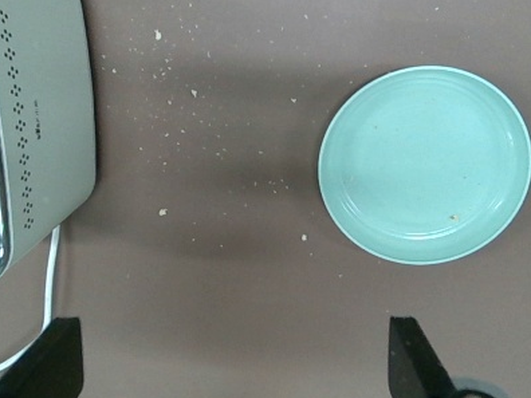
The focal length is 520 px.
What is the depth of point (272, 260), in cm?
55.6
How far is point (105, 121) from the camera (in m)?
0.530
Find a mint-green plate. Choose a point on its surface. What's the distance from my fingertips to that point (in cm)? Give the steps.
Where the fingertips would meet: at (237, 328), depth: about 16.4 cm
Mint-green plate: at (428, 160), depth: about 50.6 cm
Forward = object depth - fingertip depth = 50.6 - 16.4 = 34.2 cm
Right of the fingertips: about 16.5 cm
Down from the fingertips: about -3.4 cm
Total distance = sqrt(forward^2 + right^2 + down^2) = sqrt(34.2^2 + 16.5^2 + (-3.4)^2) = 38.1 cm
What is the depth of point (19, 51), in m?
0.379
